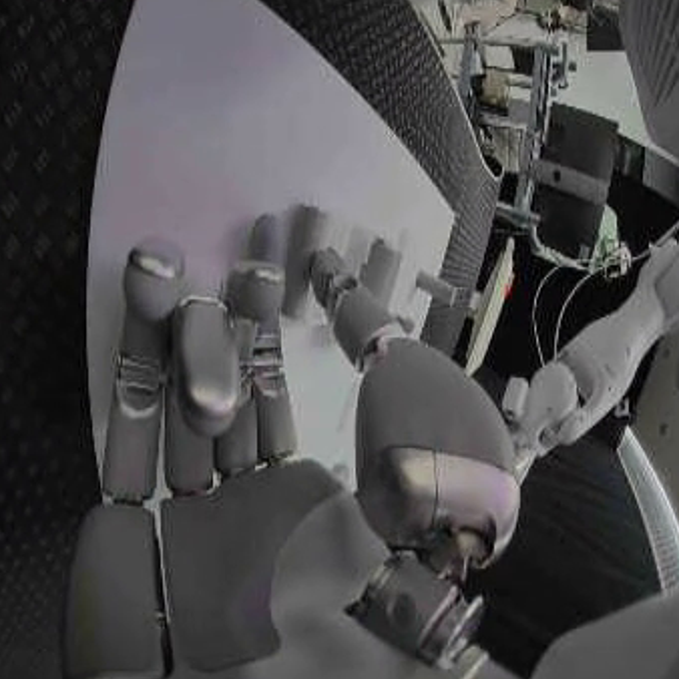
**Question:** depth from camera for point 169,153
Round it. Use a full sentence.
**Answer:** From the lens, point 169,153 is about 8cm away.

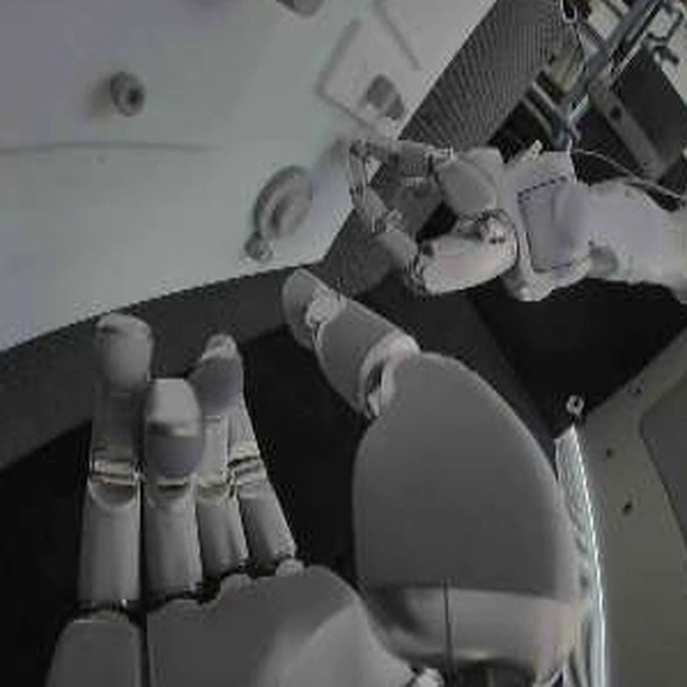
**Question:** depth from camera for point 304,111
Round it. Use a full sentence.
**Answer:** From the lens, point 304,111 is about 21cm away.

